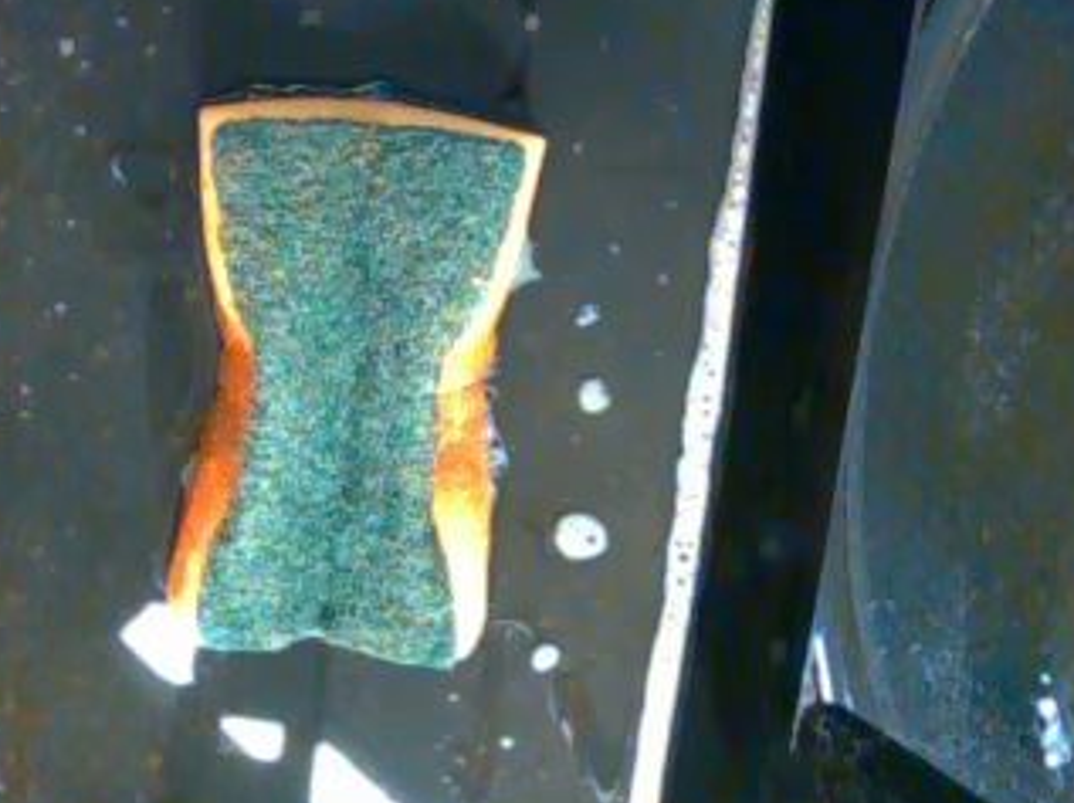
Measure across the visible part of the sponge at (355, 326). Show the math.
Real size ≈ 8.6 cm
Edge pixels: (329, 641), (375, 101)
Size in pixels = √((375 - 329)² + (641 - 101)²) = 542 px
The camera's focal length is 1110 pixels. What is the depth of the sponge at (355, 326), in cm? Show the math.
Distance from the camera = focal length × real size / size in pixels = 1110 × 8.6 / 542 = 17.6 cm
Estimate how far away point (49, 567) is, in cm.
20.2
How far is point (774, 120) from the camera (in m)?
0.193
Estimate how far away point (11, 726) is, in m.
0.208
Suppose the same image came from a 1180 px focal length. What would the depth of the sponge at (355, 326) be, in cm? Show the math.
Distance from the camera = focal length × real size / size in pixels = 1180 × 8.6 / 542 = 18.7 cm
